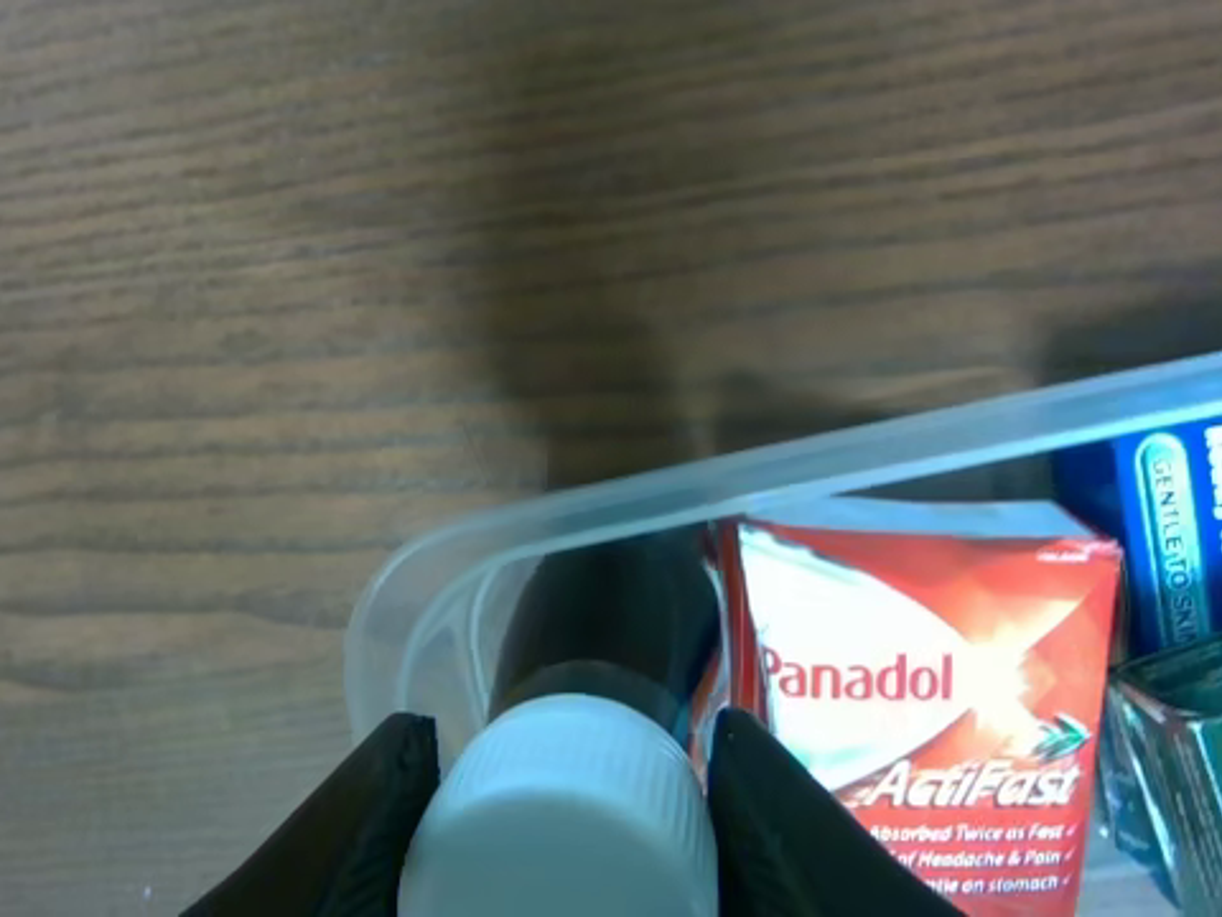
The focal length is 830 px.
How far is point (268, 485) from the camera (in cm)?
20.1
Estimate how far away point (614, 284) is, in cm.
19.0
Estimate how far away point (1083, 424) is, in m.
0.183
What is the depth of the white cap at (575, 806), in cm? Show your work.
True span ≈ 2.7 cm
Edge pixels: (428, 806), (706, 806)
Span in pixels = 706 - 428 = 278 px
Depth = focal length × true span / span in pixels = 830 × 2.7 / 278 = 8.1 cm
